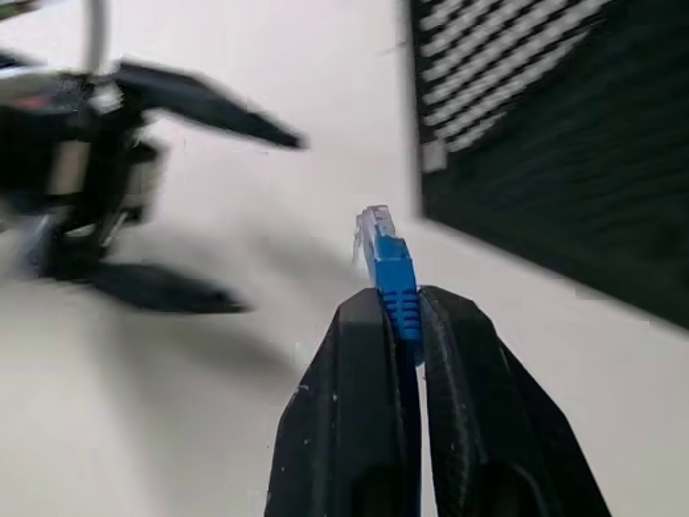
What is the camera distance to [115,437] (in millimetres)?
211

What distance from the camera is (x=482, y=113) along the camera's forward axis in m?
0.20

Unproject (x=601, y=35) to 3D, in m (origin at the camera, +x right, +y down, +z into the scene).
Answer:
(0.078, -0.068, 0.157)

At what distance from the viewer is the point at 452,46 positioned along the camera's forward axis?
7.53 inches

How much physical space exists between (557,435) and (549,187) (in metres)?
0.16

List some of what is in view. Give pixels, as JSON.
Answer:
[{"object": "blue ethernet cable", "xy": [390, 269]}]

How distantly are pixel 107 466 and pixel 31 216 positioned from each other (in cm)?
10.1

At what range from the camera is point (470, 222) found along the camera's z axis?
0.25 meters

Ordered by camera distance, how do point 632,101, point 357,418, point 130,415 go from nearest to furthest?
point 357,418 < point 632,101 < point 130,415

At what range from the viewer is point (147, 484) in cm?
19.6

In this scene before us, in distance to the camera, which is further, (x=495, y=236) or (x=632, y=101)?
(x=495, y=236)

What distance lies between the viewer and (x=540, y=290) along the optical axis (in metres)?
0.24

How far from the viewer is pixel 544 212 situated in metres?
0.22

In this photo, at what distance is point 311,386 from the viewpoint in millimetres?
71

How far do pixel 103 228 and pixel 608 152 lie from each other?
19.1cm

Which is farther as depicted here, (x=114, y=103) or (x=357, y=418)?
(x=114, y=103)

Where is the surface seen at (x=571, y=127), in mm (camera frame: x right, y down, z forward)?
(81, -47, 184)

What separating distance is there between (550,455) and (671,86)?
0.458ft
